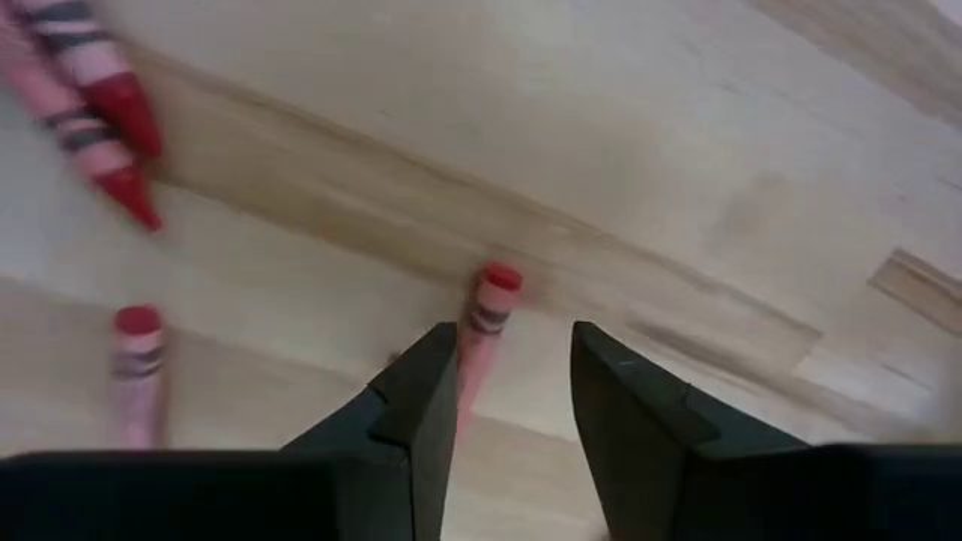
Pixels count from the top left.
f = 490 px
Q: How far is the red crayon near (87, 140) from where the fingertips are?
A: approx. 91 mm
